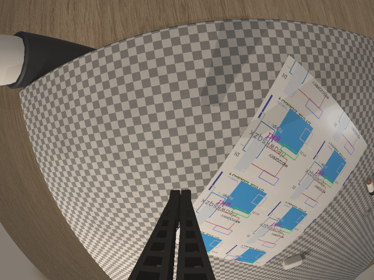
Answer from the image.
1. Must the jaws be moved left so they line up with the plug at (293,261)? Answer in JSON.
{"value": false}
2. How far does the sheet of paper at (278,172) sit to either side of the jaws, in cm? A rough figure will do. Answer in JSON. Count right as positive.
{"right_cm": 12}
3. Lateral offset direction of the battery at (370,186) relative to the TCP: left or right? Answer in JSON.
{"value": "right"}
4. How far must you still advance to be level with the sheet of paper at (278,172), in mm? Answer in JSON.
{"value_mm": 51}
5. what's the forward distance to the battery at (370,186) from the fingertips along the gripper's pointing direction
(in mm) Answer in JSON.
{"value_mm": 28}
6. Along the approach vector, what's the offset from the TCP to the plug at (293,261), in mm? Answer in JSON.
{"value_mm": 29}
